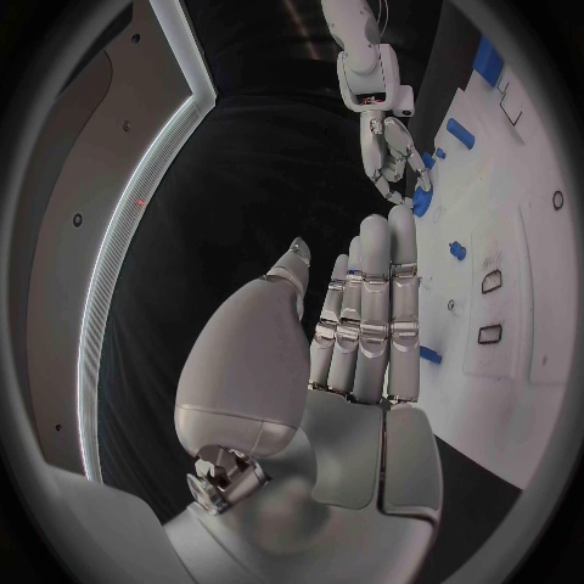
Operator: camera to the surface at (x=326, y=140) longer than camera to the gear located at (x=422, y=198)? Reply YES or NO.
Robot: YES
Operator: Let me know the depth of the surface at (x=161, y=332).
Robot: 25.8 inches
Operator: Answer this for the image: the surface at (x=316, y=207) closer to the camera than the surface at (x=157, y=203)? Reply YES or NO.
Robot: YES
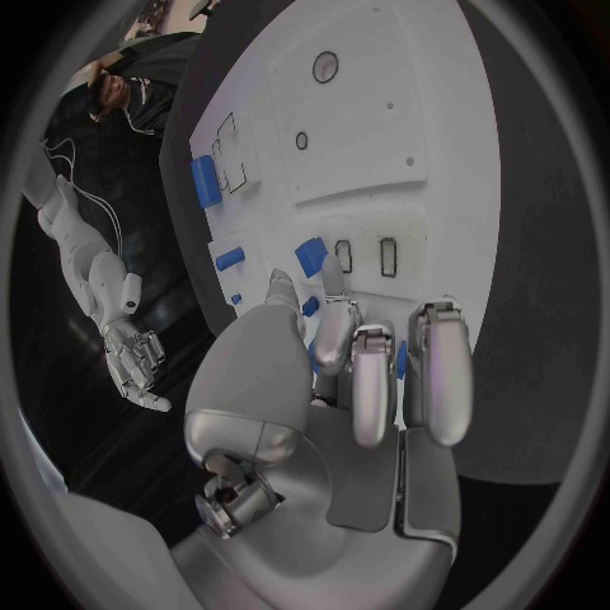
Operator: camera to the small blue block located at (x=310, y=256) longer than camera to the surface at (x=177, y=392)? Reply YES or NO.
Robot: NO
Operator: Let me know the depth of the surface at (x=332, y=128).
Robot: 3.9 inches
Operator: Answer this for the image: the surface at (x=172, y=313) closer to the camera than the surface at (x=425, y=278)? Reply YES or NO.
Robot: NO
